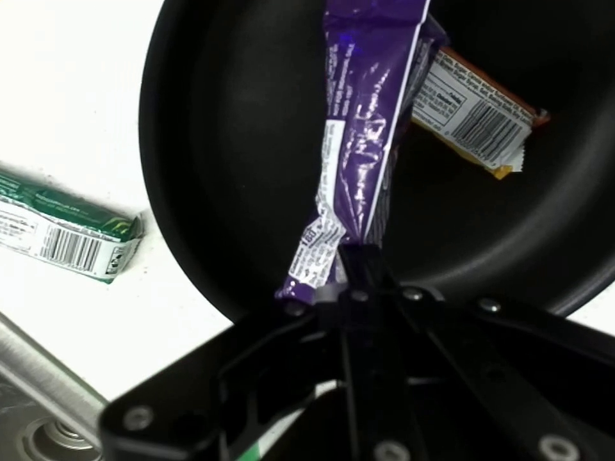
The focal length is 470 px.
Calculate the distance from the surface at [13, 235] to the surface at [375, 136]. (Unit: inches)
Around 9.0 inches
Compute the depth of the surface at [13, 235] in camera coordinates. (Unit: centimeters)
Around 26.6 centimeters
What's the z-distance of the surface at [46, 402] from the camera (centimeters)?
Around 36.4 centimeters
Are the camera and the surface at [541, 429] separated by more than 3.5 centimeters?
Yep
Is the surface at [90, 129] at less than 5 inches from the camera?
Nope
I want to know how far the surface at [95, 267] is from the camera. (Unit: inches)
Around 11.1 inches
